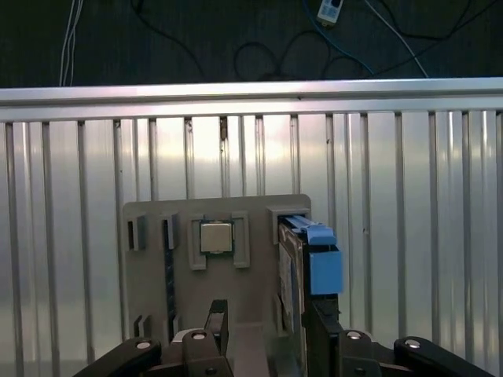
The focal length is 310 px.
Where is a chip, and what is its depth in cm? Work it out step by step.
Pixel: (215, 236)
Endpoints: (200, 237), (232, 237)
Size in the image = 232 - 200 = 32 px
Physical size ≈ 3.3 cm
Depth = focal length * physical size / size in the image = 310 * 3.3 / 32 = 32.0 cm
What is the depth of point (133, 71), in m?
1.18
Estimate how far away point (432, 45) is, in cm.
120.8
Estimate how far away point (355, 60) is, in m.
1.20
